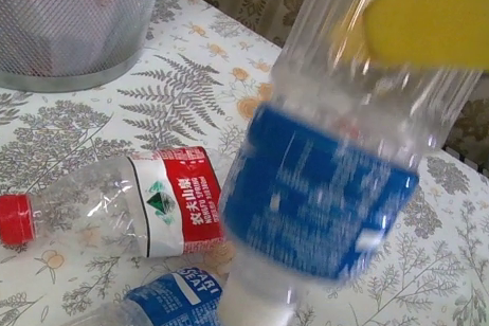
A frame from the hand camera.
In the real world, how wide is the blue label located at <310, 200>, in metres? 0.057
